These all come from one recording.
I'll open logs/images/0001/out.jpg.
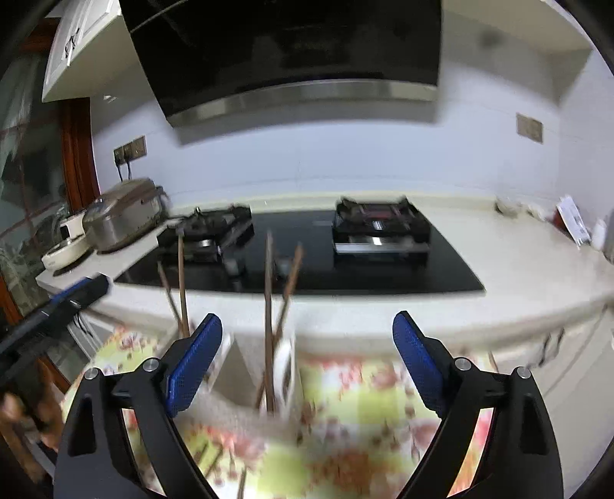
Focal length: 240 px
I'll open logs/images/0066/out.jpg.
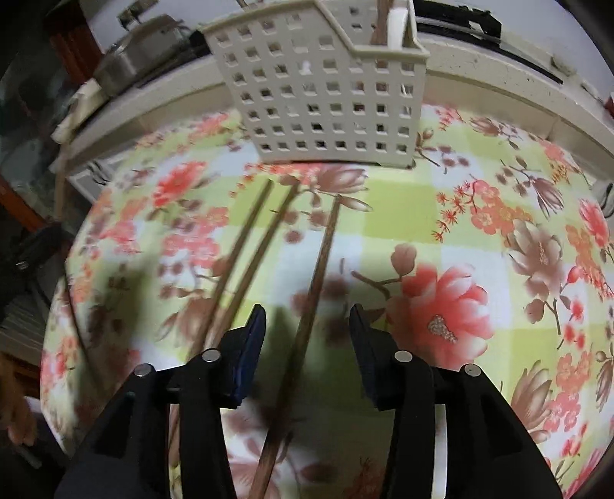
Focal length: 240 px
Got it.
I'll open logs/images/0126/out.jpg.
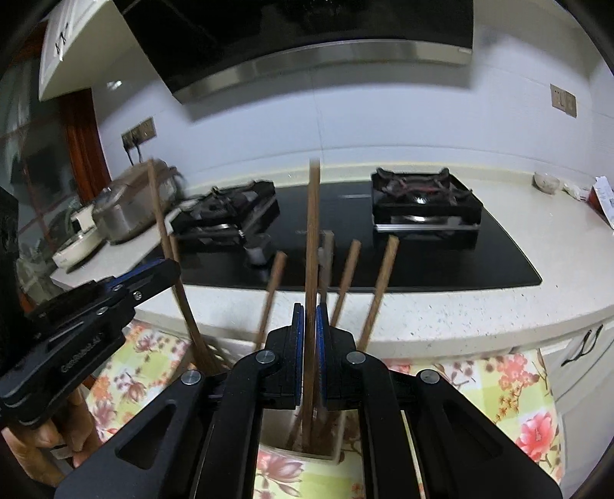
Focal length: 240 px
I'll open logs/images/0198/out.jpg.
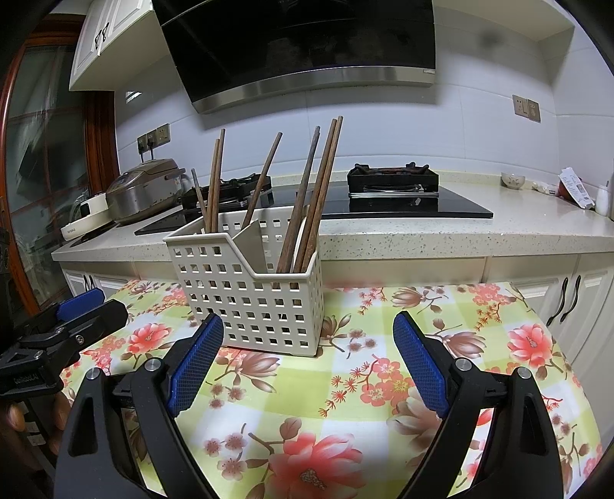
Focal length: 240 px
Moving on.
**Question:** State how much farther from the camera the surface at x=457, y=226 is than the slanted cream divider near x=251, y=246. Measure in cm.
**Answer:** 4.9

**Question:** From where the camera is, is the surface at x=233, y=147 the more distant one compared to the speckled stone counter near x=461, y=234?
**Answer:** Yes.

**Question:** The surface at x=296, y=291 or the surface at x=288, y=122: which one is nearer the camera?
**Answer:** surface at x=296, y=291

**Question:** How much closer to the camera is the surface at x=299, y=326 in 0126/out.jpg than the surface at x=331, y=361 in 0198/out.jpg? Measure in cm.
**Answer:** 13.1

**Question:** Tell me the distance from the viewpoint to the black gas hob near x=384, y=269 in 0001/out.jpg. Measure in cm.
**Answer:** 40.8

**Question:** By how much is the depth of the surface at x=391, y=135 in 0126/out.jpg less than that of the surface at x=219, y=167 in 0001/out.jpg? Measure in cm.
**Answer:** 19.1

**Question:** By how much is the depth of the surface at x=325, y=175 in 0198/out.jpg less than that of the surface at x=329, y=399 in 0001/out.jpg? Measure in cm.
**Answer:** 7.2

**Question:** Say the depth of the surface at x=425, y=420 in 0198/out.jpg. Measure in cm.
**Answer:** 14.8

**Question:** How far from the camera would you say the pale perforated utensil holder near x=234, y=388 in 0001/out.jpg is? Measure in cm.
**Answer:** 22.5

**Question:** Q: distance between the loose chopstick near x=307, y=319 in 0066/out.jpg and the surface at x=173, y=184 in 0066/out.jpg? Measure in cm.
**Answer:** 22.5

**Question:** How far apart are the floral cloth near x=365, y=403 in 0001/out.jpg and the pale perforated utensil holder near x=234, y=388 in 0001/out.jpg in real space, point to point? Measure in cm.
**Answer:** 18.2

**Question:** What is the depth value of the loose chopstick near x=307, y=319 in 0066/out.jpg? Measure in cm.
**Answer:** 14.2

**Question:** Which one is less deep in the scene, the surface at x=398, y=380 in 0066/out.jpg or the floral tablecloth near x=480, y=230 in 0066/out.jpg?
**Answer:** surface at x=398, y=380 in 0066/out.jpg

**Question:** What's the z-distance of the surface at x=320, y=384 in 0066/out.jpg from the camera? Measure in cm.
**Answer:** 12.2

